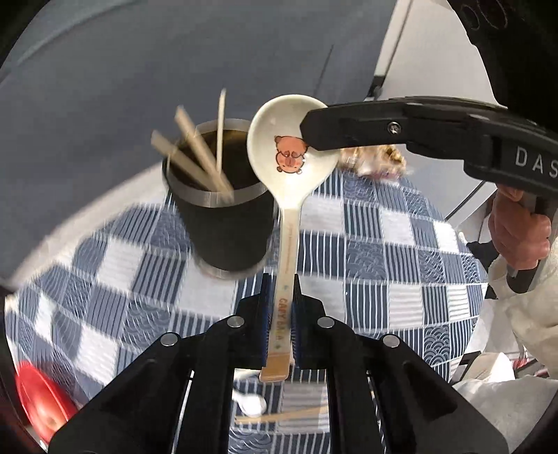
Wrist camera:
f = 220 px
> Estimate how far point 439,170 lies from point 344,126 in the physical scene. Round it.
It's about 72 cm.
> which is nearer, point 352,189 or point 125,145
point 125,145
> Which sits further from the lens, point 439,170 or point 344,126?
Point 439,170 is further.
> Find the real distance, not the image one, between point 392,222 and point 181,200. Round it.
That's roughly 36 cm.
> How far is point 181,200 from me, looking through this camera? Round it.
15 cm.
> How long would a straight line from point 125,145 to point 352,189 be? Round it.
Roughly 42 cm in a straight line.
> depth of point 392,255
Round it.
32 cm.
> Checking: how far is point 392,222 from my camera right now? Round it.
Close to 36 cm.
